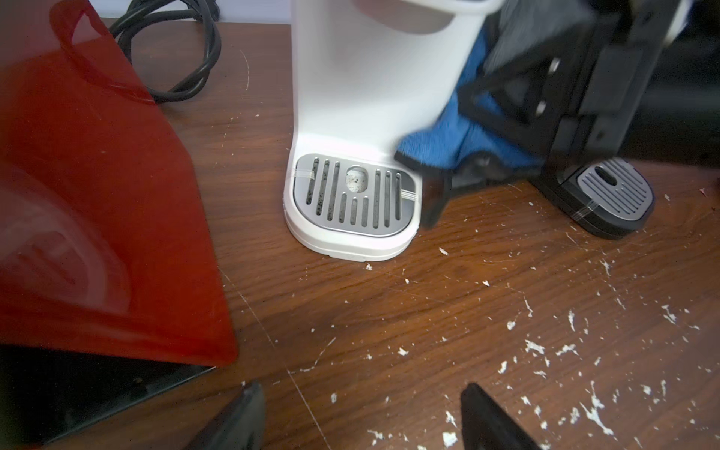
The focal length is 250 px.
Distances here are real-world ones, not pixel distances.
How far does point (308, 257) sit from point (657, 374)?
0.312m

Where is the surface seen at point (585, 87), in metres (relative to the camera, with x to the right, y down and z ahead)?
(0.119, -0.074, 0.133)

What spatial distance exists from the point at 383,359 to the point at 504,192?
0.213 m

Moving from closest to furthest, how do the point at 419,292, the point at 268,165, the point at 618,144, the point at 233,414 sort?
1. the point at 233,414
2. the point at 618,144
3. the point at 419,292
4. the point at 268,165

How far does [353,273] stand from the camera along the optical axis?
203 mm

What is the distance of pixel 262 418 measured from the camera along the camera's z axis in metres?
0.092

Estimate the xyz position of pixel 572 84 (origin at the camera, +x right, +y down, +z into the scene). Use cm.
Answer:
(11.8, -7.8, 13.9)

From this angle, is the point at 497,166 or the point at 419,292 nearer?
the point at 497,166

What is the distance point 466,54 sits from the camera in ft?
0.538

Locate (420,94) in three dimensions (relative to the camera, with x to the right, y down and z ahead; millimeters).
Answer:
(45, -97, 184)

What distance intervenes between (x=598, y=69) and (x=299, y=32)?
0.540 ft

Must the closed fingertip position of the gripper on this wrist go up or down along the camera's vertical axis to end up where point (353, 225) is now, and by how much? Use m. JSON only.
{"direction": "up", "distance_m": 0.057}

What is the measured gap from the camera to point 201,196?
0.207 metres

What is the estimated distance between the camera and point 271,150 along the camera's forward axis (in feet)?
0.799

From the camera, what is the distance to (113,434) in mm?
136

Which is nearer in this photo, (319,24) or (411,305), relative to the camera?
(319,24)

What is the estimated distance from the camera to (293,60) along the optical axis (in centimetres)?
17.2

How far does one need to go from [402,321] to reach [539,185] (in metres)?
0.226

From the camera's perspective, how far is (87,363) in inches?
5.72

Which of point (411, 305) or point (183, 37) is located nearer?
point (411, 305)

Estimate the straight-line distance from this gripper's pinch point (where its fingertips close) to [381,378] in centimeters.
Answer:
8.9

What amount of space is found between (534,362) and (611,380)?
0.228 ft

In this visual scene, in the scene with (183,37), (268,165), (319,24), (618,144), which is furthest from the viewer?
(183,37)

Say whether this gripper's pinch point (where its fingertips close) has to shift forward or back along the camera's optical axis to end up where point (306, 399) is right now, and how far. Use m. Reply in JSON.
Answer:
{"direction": "forward", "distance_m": 0.064}

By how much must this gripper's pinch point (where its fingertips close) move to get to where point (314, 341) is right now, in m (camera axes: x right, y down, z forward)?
(-0.031, 0.018, 0.080)

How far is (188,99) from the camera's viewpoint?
0.238m

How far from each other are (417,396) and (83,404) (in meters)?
0.195
